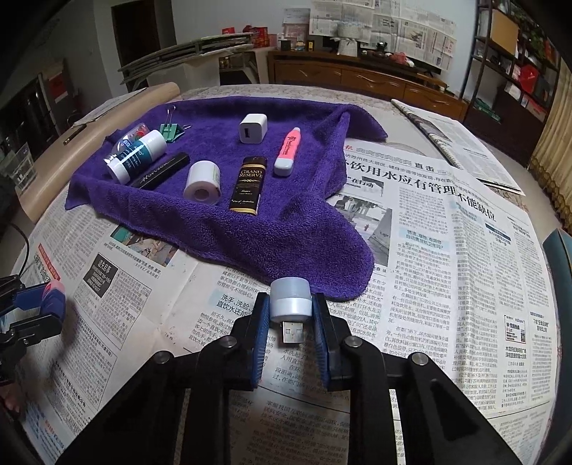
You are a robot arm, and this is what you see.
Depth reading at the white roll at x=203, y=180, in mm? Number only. 148
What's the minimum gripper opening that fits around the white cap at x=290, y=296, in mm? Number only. 22
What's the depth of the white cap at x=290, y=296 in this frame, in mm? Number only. 111
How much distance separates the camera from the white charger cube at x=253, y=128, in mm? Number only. 211
